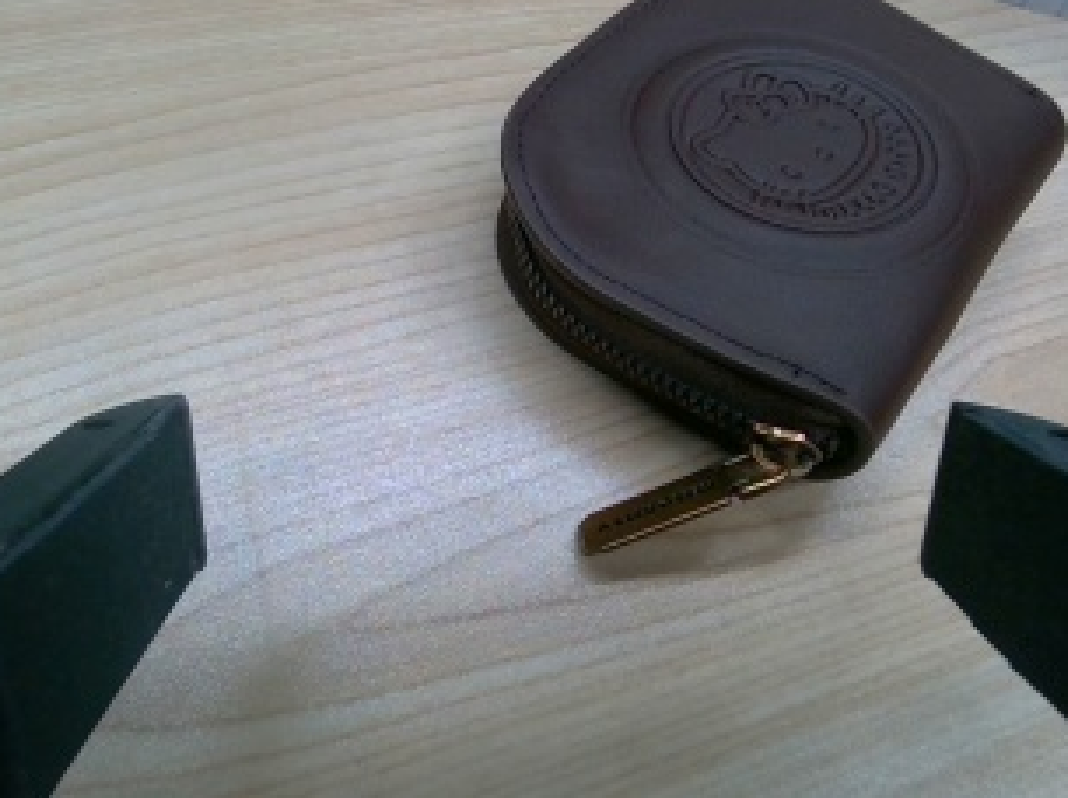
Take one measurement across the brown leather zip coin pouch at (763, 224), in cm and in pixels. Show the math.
Real size ≈ 11.5 cm
Opposite edges: (519, 301), (1064, 131)
Size in pixels = √((1064 − 519)² + (301 − 131)²) = 571 px
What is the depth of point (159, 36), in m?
0.18
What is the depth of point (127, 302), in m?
0.14
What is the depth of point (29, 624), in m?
0.06
